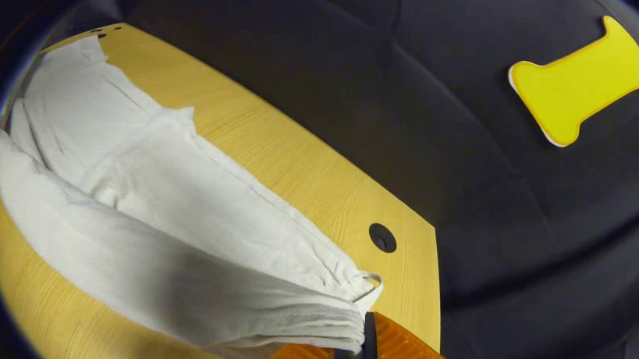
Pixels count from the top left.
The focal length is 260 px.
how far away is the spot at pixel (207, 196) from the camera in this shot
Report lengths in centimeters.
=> 21.1 centimeters from the camera.
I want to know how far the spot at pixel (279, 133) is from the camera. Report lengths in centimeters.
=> Roughly 36.8 centimeters from the viewpoint.
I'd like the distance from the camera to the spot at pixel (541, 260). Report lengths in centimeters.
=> Somewhere near 31.6 centimeters.
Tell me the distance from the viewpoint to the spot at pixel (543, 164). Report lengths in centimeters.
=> Depth: 27.4 centimeters.
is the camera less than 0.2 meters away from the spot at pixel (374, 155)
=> No
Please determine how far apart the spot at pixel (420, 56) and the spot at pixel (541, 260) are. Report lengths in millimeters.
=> roughly 466 millimeters
